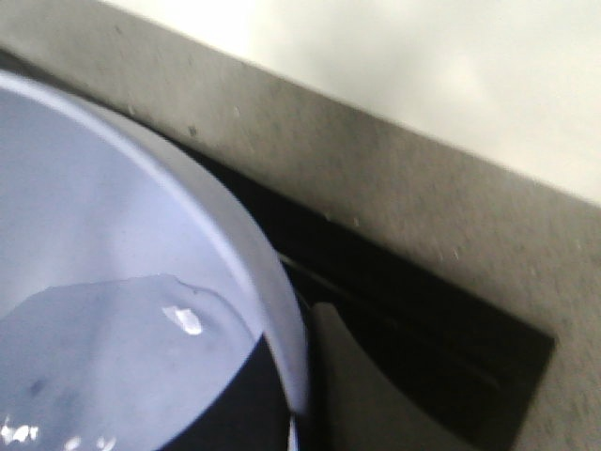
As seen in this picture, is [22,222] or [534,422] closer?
[22,222]

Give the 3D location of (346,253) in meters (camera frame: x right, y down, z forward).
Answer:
(0.032, 0.029, 0.354)

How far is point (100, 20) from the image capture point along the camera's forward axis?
0.52 meters

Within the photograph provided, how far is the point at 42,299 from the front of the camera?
15.1 centimetres

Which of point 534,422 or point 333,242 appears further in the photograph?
point 333,242

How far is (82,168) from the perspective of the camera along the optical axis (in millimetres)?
132

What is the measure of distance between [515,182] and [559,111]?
0.08 metres

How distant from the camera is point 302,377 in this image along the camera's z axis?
9.4cm

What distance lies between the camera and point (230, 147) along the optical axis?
425mm

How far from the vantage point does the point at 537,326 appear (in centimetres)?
31.4

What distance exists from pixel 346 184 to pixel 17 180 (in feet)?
0.92

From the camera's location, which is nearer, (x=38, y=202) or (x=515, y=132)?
(x=38, y=202)

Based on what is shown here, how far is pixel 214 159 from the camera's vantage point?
42.2cm

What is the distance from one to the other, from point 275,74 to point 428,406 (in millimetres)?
312

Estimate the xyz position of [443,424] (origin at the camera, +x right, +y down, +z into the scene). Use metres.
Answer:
(0.089, 0.133, 0.295)

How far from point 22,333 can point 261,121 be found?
0.31 meters

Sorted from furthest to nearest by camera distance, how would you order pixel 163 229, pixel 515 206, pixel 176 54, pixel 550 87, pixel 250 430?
pixel 176 54 → pixel 515 206 → pixel 550 87 → pixel 163 229 → pixel 250 430

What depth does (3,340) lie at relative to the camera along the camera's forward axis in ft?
0.50

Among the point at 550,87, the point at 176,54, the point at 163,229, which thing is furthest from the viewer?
the point at 176,54

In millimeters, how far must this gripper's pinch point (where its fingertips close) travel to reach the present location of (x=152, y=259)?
57

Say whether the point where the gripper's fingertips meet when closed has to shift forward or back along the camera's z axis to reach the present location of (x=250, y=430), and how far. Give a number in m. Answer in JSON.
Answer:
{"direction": "back", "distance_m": 0.052}

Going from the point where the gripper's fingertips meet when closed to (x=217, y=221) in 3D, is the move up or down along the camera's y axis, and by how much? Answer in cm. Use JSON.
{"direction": "up", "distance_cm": 3.1}

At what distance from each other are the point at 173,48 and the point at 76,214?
15.43 inches

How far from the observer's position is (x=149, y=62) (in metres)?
0.48

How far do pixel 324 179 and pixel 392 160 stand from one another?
60mm

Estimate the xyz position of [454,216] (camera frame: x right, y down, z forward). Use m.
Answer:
(0.117, 0.001, 0.358)

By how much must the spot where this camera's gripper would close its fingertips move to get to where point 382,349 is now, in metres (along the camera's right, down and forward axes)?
(0.054, 0.061, 0.203)
